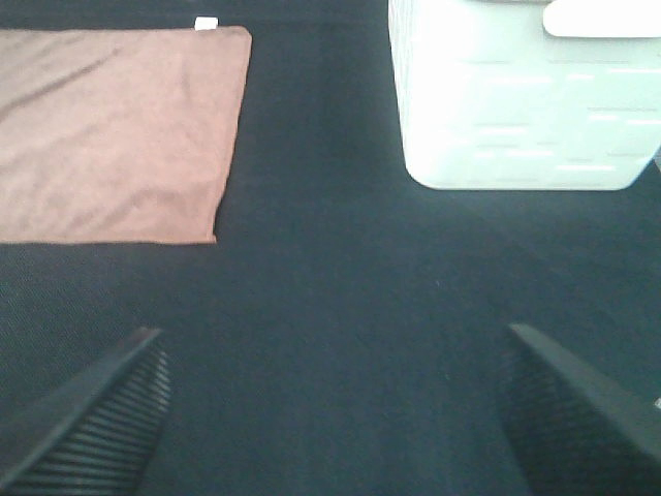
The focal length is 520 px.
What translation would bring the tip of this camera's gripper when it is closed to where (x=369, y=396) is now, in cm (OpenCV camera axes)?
(2.4, 7.4, 20.8)

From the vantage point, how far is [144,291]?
1.243ft

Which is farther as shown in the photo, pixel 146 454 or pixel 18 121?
pixel 18 121

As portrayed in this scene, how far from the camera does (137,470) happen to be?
10.4cm

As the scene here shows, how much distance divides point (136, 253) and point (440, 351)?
0.238 metres

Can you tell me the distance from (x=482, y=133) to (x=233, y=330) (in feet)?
0.740

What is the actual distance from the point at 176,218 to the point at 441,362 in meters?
0.235

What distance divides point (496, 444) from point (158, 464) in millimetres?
200

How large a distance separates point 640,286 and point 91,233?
1.357ft

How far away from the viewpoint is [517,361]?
111 mm

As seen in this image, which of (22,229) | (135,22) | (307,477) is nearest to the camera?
(307,477)

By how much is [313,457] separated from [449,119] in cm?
24.0

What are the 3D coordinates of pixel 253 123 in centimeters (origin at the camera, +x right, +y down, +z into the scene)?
(-7.2, -10.0, 48.4)

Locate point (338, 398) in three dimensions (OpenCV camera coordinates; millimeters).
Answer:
(5, 106, 328)

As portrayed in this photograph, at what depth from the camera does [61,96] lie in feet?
1.704

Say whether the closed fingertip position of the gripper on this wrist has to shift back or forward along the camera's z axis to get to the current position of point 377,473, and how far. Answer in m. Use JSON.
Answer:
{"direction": "forward", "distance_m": 0.181}

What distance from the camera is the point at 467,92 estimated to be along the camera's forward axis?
1.135 ft

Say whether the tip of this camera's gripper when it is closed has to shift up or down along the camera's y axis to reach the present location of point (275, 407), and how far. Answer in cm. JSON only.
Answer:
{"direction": "down", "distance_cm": 8.0}

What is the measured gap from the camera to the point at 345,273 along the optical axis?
383 mm

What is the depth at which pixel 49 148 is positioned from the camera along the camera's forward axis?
1.558 ft

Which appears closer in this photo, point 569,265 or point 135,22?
point 569,265

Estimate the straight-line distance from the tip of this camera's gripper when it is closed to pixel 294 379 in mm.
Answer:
227

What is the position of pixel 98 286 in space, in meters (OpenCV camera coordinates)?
(-0.170, 0.042, 0.382)

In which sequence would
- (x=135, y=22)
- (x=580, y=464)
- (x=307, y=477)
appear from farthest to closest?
(x=135, y=22)
(x=307, y=477)
(x=580, y=464)

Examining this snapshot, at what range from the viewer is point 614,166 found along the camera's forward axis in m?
0.397

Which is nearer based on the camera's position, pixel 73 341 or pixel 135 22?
pixel 73 341

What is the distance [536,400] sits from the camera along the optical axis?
10.3 centimetres
